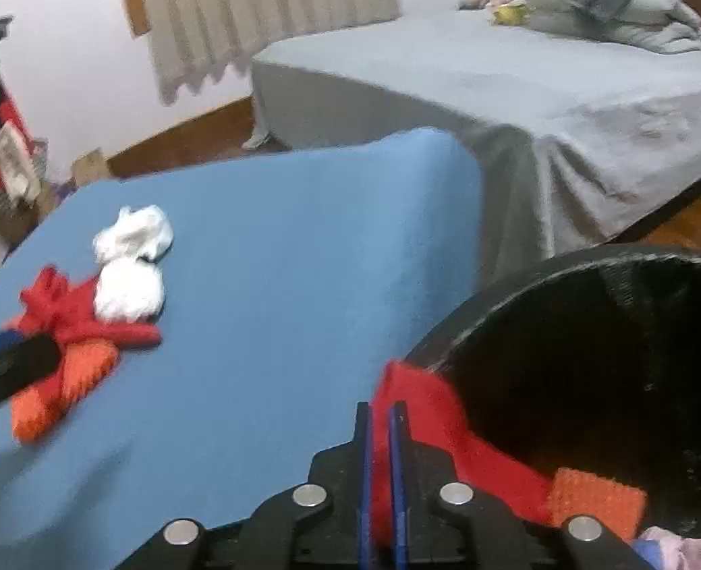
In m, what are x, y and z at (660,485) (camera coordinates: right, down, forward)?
(0.221, 0.143, 0.210)

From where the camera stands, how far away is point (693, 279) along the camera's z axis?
193 millimetres

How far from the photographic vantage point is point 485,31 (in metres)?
1.375

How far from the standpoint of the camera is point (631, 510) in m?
0.176

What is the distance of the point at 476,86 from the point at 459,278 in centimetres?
57.5

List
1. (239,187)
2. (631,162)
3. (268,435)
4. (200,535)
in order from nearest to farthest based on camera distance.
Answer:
1. (200,535)
2. (268,435)
3. (239,187)
4. (631,162)

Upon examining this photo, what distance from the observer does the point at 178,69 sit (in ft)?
6.534

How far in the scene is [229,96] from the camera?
2279 mm

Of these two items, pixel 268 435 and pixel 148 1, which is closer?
pixel 268 435

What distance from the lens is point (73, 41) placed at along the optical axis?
161.9 cm

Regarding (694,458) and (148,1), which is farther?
(148,1)

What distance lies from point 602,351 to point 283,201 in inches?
11.15

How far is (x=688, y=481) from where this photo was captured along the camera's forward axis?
0.202m

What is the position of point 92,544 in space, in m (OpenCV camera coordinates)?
(-0.137, 0.129, 0.151)

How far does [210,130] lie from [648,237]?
2314mm

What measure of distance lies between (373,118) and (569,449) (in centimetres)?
93.4

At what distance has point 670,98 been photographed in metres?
0.720

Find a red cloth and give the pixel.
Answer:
[439, 427]
